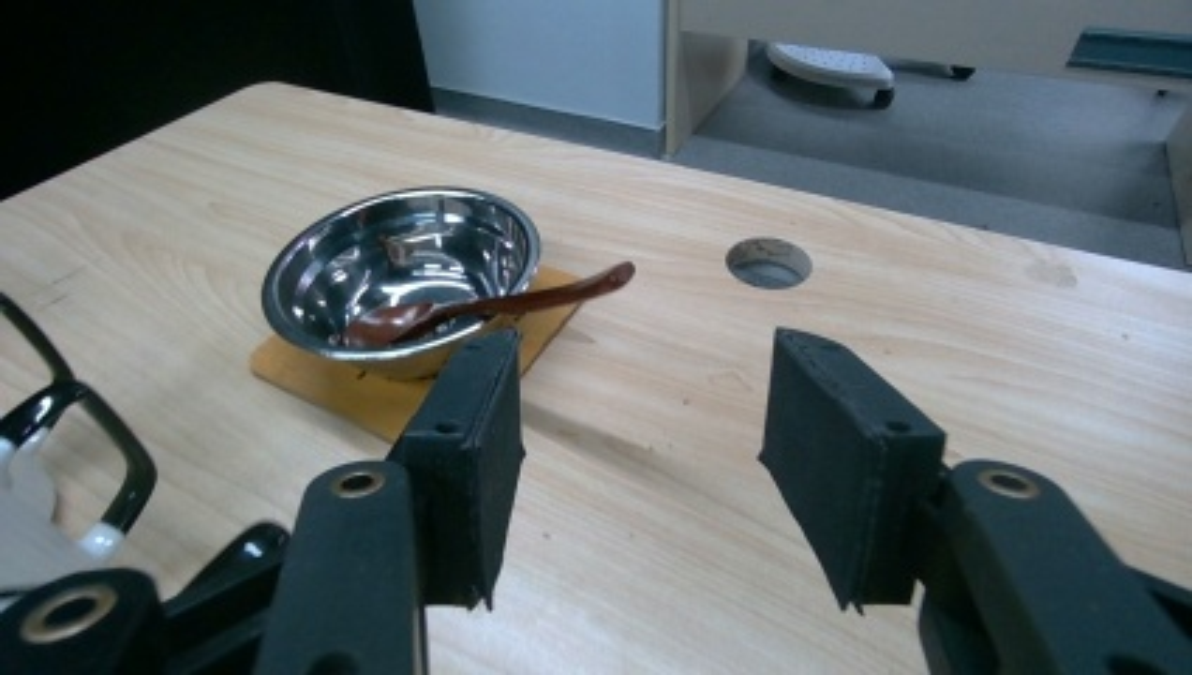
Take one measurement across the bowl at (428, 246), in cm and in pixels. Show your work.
Actual size: about 13.0 cm
Opposite edges: (265, 284), (529, 284)
Apparent size = 529 - 265 = 264 px
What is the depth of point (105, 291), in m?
0.38
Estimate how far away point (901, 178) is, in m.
1.50
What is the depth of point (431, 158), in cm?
47.8
